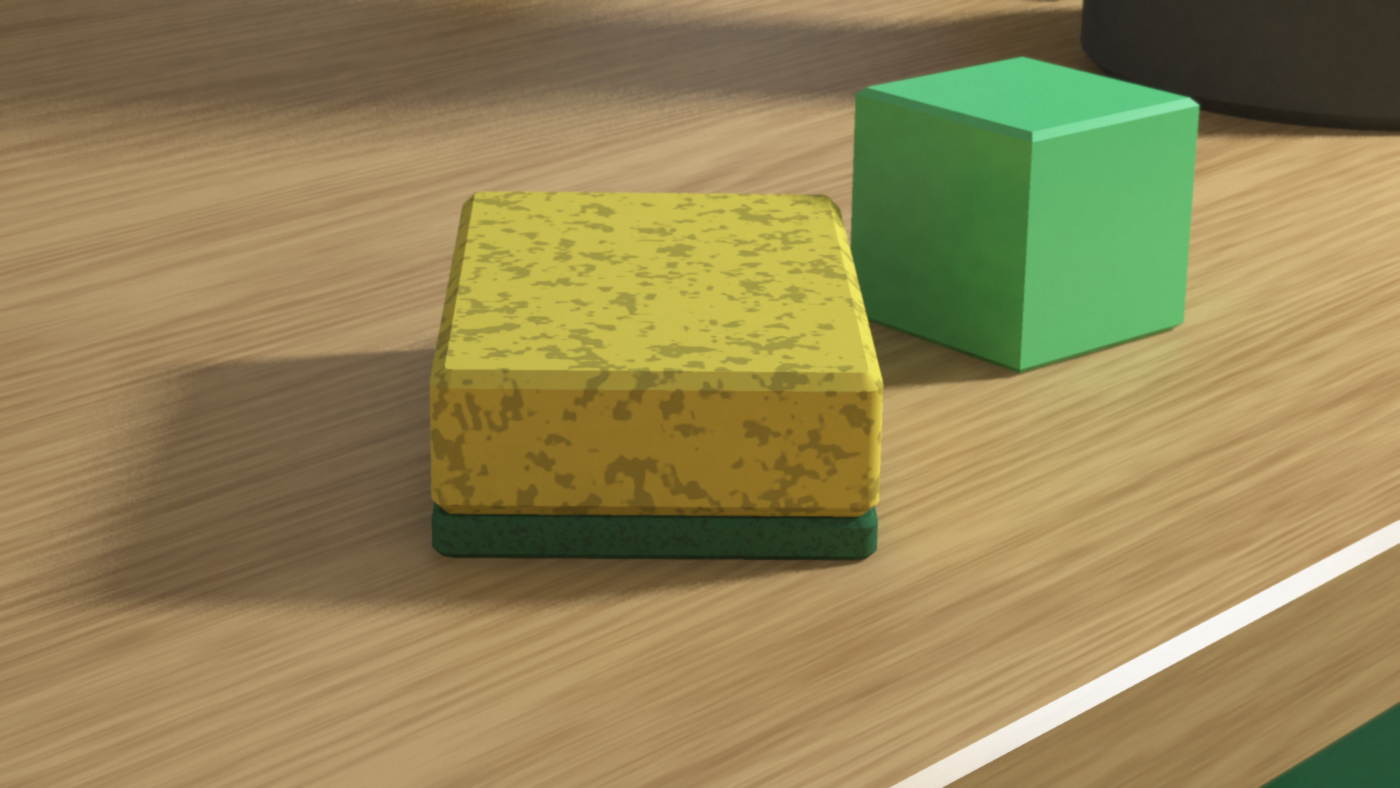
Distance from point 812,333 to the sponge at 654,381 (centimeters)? Taking depth into account, the sponge at 654,381 and point 812,333 are 2.8 centimetres apart.
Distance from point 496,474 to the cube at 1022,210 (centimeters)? Taking depth into account, the cube at 1022,210 and point 496,474 are 11.3 centimetres apart.
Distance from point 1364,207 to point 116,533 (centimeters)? Taking depth into account, point 116,533 and point 1364,207 are 27.3 centimetres apart.
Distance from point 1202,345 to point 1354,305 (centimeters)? Taking depth into account, point 1354,305 and point 1202,345 are 3.8 centimetres apart.
